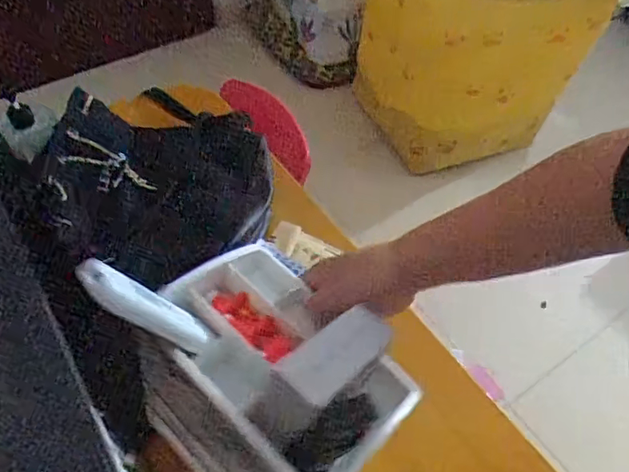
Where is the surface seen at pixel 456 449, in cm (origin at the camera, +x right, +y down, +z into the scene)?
(16.1, 24.2, 62.5)

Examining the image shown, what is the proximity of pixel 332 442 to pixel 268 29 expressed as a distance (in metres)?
1.589

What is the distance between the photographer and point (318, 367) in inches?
15.10

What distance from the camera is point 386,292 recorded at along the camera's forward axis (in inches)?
18.00

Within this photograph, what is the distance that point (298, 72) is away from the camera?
185.4 centimetres

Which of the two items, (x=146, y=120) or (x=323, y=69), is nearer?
(x=146, y=120)

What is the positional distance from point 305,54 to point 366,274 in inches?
58.09

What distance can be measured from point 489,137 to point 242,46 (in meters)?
0.831

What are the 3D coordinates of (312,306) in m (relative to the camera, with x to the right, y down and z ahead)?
(-0.002, 0.061, 0.478)

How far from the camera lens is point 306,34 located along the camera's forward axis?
1725mm

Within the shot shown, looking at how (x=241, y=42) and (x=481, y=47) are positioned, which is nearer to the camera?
(x=481, y=47)

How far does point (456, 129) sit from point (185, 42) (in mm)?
993

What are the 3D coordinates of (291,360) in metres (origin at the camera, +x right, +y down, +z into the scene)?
(-0.016, 0.085, 0.378)

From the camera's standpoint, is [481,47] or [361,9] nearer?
[481,47]

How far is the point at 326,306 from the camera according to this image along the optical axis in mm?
471

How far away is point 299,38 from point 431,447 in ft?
4.718

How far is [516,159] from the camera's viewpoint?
5.630 feet

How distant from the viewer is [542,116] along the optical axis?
161.7 centimetres

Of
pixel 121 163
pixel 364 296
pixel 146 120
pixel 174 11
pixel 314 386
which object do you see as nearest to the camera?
pixel 314 386

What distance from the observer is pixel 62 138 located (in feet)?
2.383

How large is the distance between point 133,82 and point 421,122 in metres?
0.981

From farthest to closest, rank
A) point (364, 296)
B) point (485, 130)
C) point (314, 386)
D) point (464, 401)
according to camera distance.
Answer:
point (485, 130) → point (464, 401) → point (364, 296) → point (314, 386)

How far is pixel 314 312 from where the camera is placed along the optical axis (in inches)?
18.72
